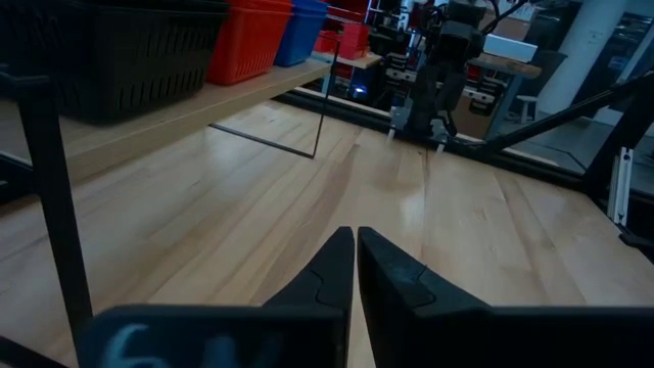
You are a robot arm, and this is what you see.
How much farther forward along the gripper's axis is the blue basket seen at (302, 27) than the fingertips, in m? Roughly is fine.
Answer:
0.30 meters.
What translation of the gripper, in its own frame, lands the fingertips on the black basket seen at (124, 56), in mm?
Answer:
Move the gripper 104 millimeters left, 60 millimeters up and 65 millimeters forward.
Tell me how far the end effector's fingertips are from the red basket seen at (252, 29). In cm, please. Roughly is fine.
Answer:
Around 22 centimeters, I'd say.
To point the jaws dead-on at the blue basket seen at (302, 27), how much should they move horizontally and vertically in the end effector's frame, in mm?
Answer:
The sideways and vertical offset from the gripper's axis to the blue basket seen at (302, 27) is 40 millimeters left and 97 millimeters up.
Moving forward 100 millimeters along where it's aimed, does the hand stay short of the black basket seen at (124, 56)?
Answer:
nope
